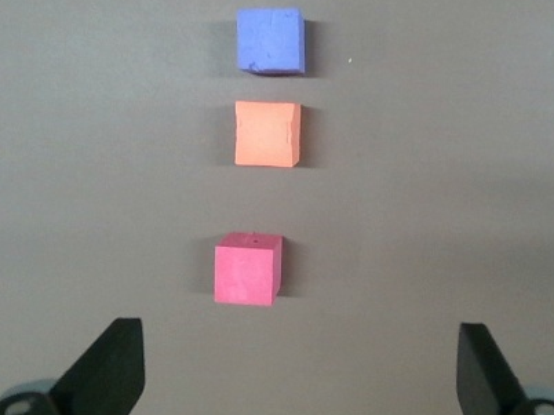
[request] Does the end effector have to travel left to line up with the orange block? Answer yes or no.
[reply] yes
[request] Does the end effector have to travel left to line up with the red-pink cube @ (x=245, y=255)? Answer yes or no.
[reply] yes
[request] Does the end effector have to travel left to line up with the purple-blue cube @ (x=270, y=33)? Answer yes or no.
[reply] yes
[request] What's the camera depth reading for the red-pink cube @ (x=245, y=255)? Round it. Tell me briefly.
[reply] Approximately 54 cm.
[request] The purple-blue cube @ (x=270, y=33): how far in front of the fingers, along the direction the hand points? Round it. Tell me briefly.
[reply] Roughly 37 cm ahead of the tips.
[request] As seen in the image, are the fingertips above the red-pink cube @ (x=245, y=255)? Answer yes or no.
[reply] No.
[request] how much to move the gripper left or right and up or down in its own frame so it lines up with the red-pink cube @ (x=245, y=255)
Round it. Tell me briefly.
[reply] Shift 8 cm left and 8 cm down.
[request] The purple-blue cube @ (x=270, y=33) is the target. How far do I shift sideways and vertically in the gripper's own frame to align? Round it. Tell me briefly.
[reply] You'd move 5 cm left and 14 cm up.
